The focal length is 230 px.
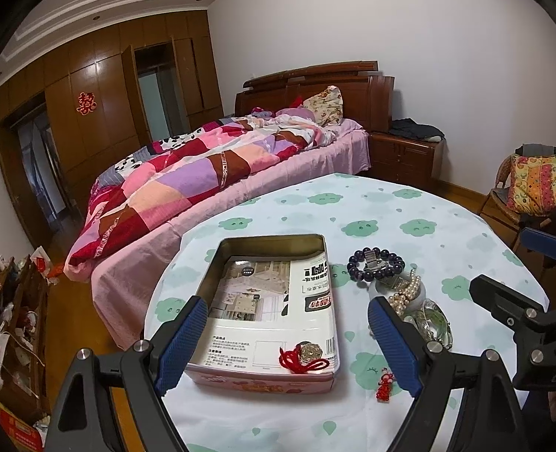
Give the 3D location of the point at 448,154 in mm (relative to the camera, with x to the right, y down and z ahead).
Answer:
(1389, -608, 1427)

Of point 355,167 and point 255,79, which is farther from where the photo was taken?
point 255,79

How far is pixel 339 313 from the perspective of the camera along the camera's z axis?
0.249 meters

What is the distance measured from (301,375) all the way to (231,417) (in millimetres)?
86

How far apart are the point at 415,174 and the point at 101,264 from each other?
187.5 cm

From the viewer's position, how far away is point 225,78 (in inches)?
114.88

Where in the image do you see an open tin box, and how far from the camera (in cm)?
(270, 307), 26.9 cm

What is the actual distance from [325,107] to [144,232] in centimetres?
159.9

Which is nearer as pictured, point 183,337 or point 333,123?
point 183,337

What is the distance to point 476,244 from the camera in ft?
0.899

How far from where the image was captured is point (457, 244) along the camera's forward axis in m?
0.290

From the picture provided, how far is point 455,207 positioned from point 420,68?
1664 millimetres

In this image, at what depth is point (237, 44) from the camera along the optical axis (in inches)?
93.69

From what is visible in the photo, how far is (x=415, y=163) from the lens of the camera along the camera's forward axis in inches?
53.71

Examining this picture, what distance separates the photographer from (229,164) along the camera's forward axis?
1.039m

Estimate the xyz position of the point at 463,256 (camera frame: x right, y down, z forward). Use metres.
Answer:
(0.287, 0.043, 0.266)

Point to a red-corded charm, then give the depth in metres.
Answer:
(305, 357), 0.203 metres

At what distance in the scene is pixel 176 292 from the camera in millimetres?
304

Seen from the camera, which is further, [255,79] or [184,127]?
[184,127]
